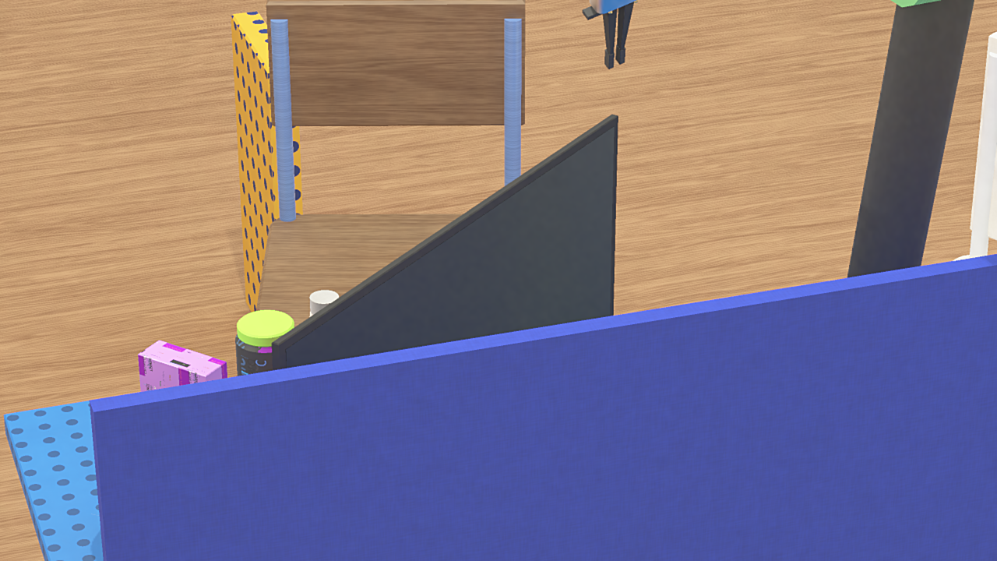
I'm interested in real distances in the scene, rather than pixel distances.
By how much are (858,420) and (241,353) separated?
90.5cm

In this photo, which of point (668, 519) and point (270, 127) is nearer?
point (668, 519)

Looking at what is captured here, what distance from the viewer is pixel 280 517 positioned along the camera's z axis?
215.5 centimetres

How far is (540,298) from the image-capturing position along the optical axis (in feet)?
8.320

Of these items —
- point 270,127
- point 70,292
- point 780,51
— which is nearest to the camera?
point 270,127

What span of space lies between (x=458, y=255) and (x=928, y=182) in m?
0.462

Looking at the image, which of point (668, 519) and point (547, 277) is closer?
point (668, 519)

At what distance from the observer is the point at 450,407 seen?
216.0 centimetres

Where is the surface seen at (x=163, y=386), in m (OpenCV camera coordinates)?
(-0.368, 0.117, 2.758)

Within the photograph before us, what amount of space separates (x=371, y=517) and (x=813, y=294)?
439 mm

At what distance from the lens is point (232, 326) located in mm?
4859

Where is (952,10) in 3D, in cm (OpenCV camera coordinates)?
(41.8, -24.8, 230.3)

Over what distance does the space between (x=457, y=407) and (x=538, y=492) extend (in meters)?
0.126

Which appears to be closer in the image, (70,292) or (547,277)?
(547,277)

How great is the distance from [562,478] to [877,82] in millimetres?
3834

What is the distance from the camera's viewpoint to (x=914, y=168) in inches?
94.64

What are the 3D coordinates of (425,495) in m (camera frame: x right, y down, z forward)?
(-0.064, 0.188, 2.193)

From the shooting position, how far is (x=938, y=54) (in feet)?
7.643

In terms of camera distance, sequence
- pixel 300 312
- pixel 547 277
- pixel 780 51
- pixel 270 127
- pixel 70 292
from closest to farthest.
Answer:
pixel 547 277 → pixel 300 312 → pixel 270 127 → pixel 70 292 → pixel 780 51

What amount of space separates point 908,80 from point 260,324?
93.2cm

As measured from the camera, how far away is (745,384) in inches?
88.62

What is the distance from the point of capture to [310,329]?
86.17 inches

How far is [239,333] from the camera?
9.675ft
